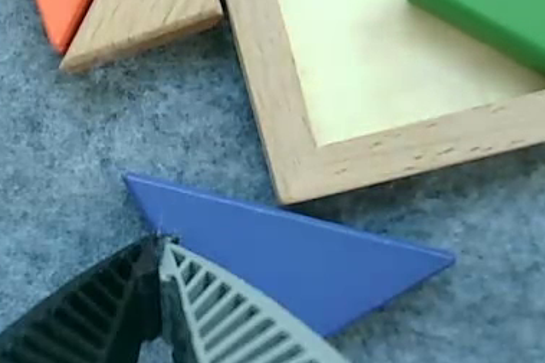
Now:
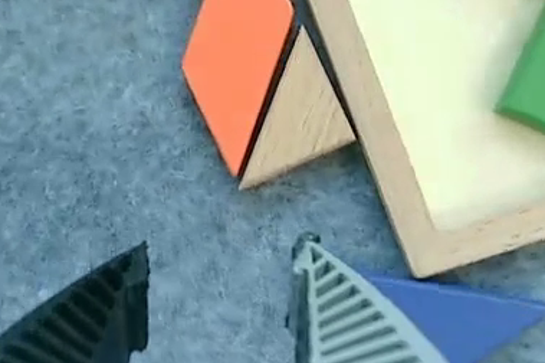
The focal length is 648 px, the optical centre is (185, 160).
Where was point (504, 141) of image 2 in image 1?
[412, 40]
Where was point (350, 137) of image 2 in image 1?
[215, 8]
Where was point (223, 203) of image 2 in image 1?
[42, 95]
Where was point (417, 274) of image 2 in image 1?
[286, 199]
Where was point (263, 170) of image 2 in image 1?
[96, 43]
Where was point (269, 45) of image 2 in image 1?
out of view
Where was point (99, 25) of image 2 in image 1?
out of view
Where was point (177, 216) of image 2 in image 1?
out of view
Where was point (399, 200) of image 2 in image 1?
[270, 100]
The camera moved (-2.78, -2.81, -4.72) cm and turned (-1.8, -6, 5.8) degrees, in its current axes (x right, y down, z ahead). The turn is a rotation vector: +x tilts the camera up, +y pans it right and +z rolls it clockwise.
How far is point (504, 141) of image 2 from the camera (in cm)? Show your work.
Same point in image 1: (412, 40)
Lens distortion: small
With the camera's turn undone = (412, 40) rotated by (1.8, 6, -5.8) degrees = (478, -14)
Disparity in y = -14 - 141 = -155 px
Pixels from centre = -14 - 160 = -174 px
Depth = (focal length · move down - pixels from centre · move ahead) / disparity = (648 · (-2.81) - (-174) · (-4.72)) / (-155) = (-1820.88 - 821.28) / (-155) = -2642.16 / (-155) = 17.0 cm
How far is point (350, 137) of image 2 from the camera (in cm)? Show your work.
Same point in image 1: (215, 8)
Lens distortion: small
With the camera's turn undone = (215, 8) rotated by (1.8, 6, -5.8) degrees = (267, -21)
Disparity in y = -21 - 137 = -158 px
Pixels from centre = -21 - 160 = -181 px
Depth = (focal length · move down - pixels from centre · move ahead) / disparity = (648 · (-2.81) - (-181) · (-4.72)) / (-158) = (-1820.88 - 854.32) / (-158) = -2675.2 / (-158) = 16.9 cm
